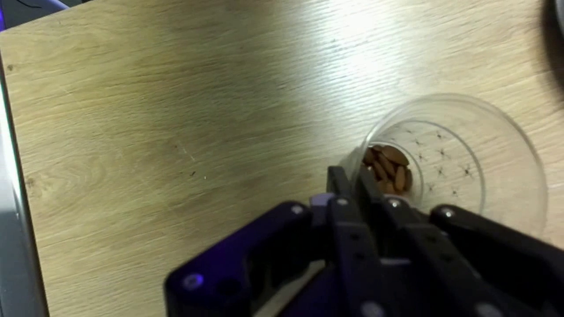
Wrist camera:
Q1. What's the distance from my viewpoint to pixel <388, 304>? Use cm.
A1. Approximately 7.0 cm.

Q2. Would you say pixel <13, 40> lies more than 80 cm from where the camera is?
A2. No.

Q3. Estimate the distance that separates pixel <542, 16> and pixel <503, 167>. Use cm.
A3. Around 13.0 cm, point to point.

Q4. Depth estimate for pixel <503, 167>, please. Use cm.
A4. Estimated at 26.5 cm.

